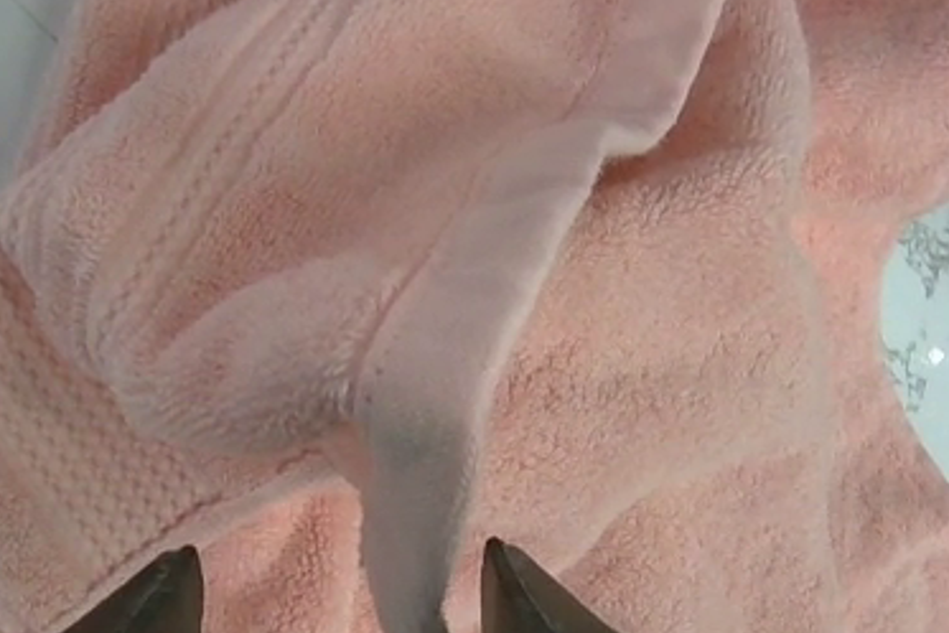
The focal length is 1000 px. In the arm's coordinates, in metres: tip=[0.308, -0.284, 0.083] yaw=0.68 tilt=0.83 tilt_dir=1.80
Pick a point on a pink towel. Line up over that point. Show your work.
Pink towel: at (268, 237)
Spot straight below the gripper: (249, 520)
Error right in the image ≈ 0.001 m
Error up in the image ≈ 0.051 m
Image right, in the arm's axes = (cos(yaw), sin(yaw)) = (cos(0.68), sin(0.68)) = (0.778, 0.629)
Image up, in the arm's axes = (-sin(yaw), cos(yaw)) = (-0.629, 0.778)
Move = error right × image right + error up × image up = 0.001 × (0.778, 0.629) + 0.051 × (-0.629, 0.778) = (-0.031, 0.040) m
Target = tip + move = (0.308, -0.284) + (-0.031, 0.040) = (0.277, -0.244) m
Distance to move = √((-0.031)² + 0.040²) = 0.051 m
Lined up to begin with (within 0.02 m)? 0.051 ≥ 0.02, so no
